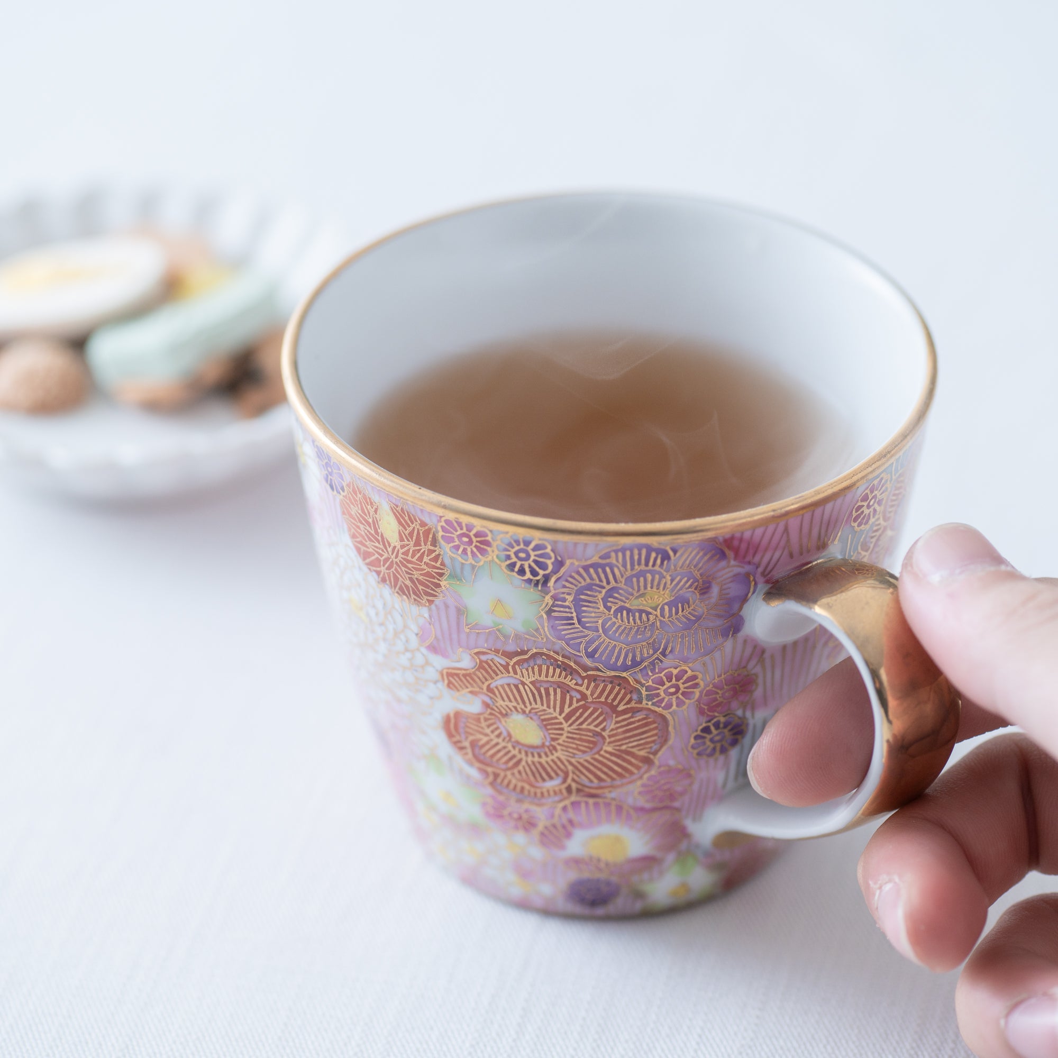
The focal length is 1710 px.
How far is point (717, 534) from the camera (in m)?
0.203
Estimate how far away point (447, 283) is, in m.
0.267
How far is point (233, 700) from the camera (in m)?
0.290
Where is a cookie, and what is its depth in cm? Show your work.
Location: (182, 343)
Opposite edges: (97, 383), (273, 300)
Size in pixels = √((273 − 97)² + (383 − 300)²) = 195 px
Real size ≈ 4.1 cm
Distance from the camera = focal length × real size / size in pixels = 1710 × 4.1 / 195 = 36.0 cm
